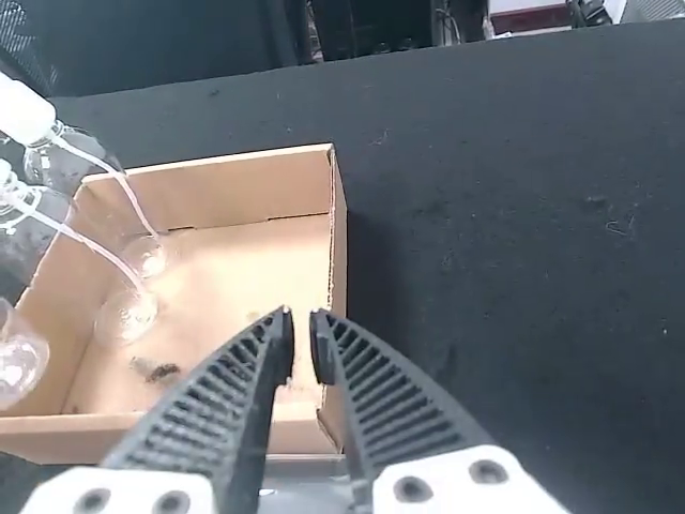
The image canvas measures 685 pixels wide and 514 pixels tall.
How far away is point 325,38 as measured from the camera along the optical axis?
4.275ft

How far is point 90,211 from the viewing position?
0.920 feet

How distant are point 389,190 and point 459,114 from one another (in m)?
0.08

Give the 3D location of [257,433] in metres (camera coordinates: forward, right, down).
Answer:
(0.102, -0.017, 0.038)

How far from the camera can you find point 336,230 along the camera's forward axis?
9.68 inches

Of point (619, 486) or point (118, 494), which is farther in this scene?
point (619, 486)

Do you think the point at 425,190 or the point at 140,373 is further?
the point at 425,190

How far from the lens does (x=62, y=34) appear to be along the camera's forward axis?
70.7cm

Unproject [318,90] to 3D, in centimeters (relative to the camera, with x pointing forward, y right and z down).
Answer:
(37.9, -1.4, -12.5)

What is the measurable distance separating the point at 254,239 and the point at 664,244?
8.58 inches

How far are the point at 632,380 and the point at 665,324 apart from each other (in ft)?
0.11

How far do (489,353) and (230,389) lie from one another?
155mm

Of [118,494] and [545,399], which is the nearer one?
[118,494]

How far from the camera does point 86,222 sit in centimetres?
27.5

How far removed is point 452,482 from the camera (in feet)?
0.26

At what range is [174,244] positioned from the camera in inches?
11.99

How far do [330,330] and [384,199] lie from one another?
18.3cm

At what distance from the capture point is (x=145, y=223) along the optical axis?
0.30m

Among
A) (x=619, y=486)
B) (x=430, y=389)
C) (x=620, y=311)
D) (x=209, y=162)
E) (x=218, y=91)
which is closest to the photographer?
(x=430, y=389)

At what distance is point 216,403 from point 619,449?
6.75 inches

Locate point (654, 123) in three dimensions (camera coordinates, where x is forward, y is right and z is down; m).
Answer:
(0.288, 0.188, -0.075)

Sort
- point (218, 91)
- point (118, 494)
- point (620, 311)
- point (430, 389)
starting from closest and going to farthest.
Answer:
point (118, 494) → point (430, 389) → point (620, 311) → point (218, 91)

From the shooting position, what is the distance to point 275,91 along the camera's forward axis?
0.39m
